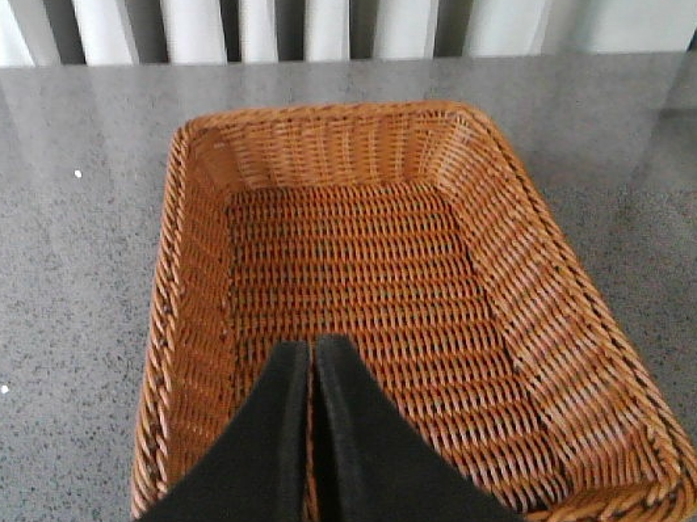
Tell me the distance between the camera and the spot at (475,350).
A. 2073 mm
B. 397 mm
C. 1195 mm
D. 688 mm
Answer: B.
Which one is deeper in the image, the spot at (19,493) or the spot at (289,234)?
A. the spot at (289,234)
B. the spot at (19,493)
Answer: A.
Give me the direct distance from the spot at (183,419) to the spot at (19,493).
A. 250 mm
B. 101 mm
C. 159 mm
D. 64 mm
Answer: B.
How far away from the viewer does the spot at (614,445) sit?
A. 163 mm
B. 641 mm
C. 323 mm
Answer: C.
